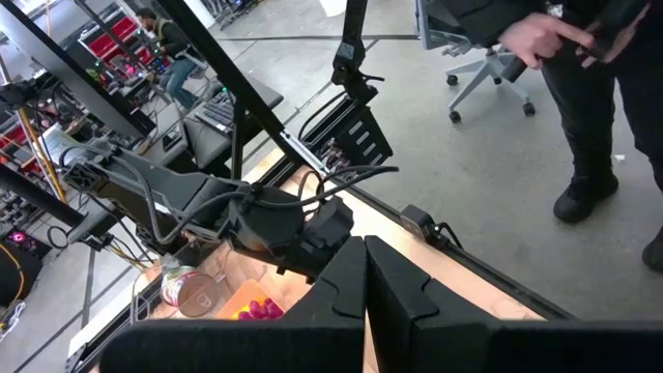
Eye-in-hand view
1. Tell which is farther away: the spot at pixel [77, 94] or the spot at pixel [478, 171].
spot at pixel [478, 171]
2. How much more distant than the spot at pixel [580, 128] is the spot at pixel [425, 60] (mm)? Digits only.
1605
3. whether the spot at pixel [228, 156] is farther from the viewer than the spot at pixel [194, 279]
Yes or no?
yes
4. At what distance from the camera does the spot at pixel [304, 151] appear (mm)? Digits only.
800
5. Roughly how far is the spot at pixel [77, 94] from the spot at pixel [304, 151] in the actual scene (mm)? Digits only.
548
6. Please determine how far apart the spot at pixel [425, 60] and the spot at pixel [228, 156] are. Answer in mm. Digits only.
2056
